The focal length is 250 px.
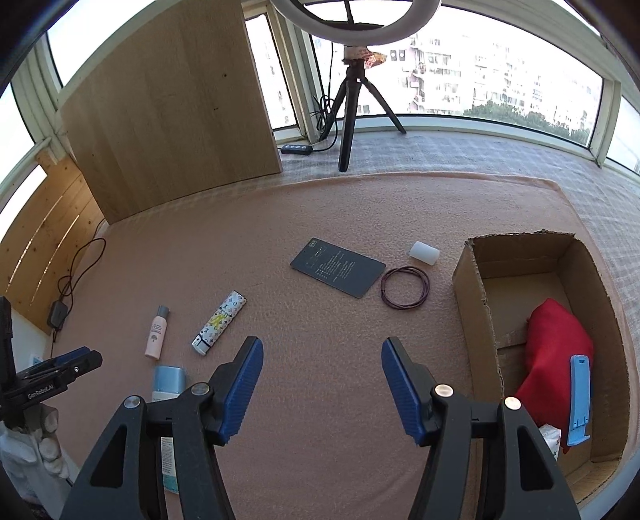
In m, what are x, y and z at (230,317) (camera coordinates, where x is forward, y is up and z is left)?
(0.255, -0.043, 0.099)

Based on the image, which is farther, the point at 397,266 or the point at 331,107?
the point at 331,107

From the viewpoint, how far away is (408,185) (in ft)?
1.083

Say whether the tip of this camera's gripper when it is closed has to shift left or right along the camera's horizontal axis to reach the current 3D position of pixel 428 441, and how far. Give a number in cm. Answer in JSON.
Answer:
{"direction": "right", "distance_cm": 3.2}

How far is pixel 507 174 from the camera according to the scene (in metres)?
0.318

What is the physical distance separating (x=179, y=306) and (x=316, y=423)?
0.745ft

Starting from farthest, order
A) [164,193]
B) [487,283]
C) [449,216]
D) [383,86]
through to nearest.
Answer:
[164,193], [383,86], [449,216], [487,283]

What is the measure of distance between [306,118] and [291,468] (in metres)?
0.534

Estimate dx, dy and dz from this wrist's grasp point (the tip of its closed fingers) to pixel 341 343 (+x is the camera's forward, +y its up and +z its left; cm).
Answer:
(9.6, -2.4, -1.7)

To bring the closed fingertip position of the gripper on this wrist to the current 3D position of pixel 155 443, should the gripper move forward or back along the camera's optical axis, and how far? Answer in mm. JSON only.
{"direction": "back", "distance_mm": 75}

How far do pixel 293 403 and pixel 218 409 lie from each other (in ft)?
0.496

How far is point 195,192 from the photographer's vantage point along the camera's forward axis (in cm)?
44.3

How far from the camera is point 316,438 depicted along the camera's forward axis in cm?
17.9

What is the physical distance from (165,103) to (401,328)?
0.521 metres

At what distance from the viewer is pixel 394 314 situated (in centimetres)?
23.0

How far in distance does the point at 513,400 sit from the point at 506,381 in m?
0.154

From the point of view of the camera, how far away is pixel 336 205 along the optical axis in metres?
0.331

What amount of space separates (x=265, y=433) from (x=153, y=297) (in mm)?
258

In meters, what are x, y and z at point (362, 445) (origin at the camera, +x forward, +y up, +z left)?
(0.170, -0.139, -0.034)

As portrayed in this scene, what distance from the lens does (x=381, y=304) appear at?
23.9 cm

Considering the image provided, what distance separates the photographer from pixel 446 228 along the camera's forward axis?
27.5cm

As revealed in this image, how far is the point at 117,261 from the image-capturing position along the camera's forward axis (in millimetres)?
387

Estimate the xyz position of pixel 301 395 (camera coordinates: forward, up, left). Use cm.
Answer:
(20.4, -10.5, 1.8)

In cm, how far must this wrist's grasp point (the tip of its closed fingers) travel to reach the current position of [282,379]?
11.0

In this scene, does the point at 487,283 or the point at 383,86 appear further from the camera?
the point at 383,86

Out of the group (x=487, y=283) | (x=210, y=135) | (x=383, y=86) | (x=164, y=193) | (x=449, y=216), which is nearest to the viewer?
(x=487, y=283)

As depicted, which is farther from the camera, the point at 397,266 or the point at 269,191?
the point at 269,191
